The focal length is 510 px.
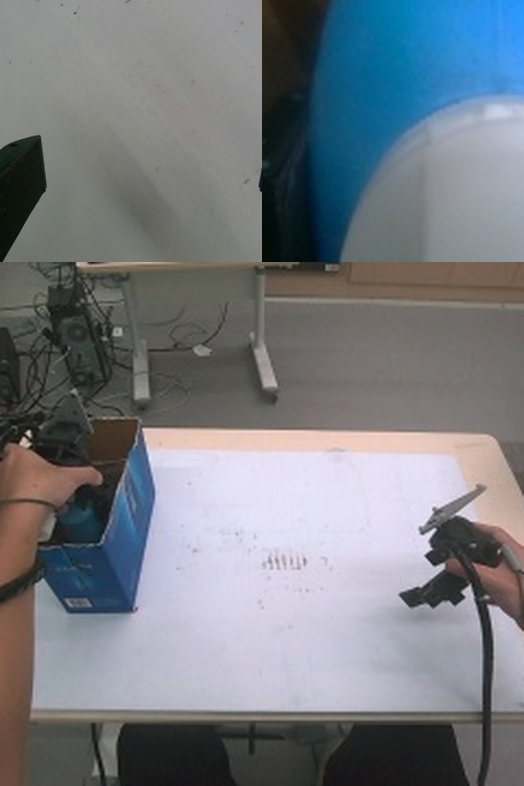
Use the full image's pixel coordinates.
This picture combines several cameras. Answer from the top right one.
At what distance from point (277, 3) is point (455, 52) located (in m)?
0.045

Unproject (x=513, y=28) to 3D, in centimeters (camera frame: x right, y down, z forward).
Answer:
(1.6, -1.4, 6.6)

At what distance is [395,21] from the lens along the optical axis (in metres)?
0.070

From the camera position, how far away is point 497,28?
6.6cm

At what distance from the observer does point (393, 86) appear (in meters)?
0.068

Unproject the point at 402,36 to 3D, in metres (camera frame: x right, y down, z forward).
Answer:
(0.001, -0.013, 0.069)

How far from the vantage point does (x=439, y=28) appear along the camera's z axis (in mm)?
67

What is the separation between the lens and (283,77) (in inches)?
3.87

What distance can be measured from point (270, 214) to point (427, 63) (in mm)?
30

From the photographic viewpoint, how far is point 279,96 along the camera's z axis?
94mm

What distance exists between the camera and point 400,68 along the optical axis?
6.8 cm

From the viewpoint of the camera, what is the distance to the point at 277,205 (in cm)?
7.0
